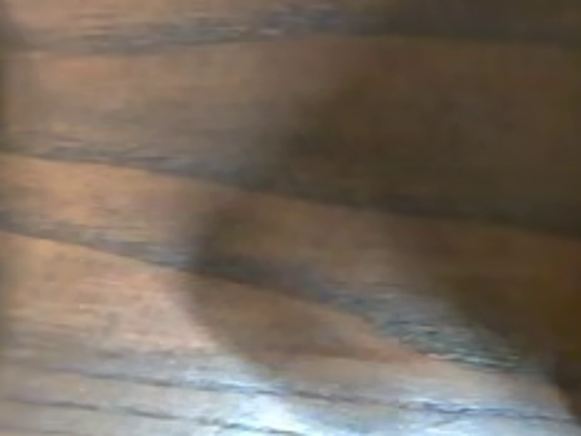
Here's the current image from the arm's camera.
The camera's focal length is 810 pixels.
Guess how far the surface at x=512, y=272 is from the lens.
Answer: 0.115 meters from the camera.
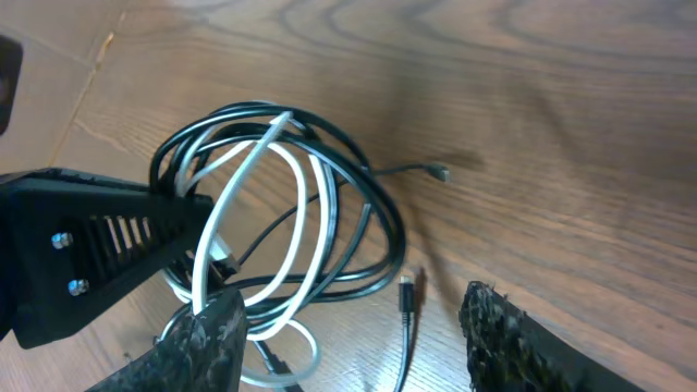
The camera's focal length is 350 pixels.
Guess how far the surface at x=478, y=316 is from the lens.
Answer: 0.094 meters from the camera.
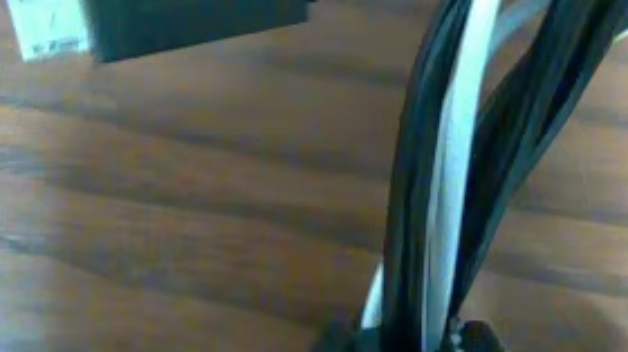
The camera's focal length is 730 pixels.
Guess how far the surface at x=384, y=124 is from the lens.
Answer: 0.122 meters from the camera.
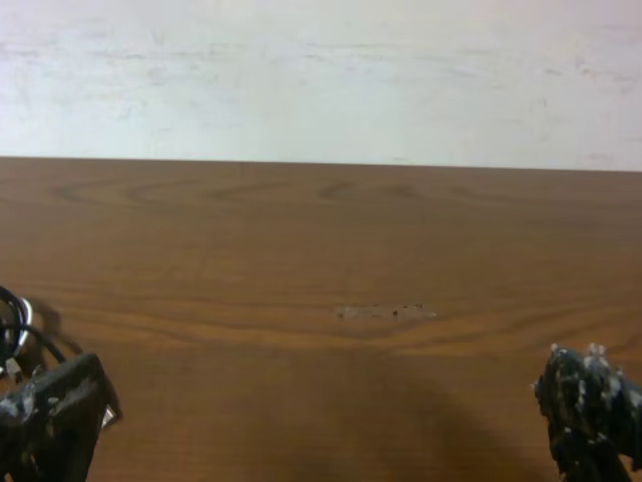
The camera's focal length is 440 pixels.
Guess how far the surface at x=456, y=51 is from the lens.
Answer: 0.535 meters from the camera.
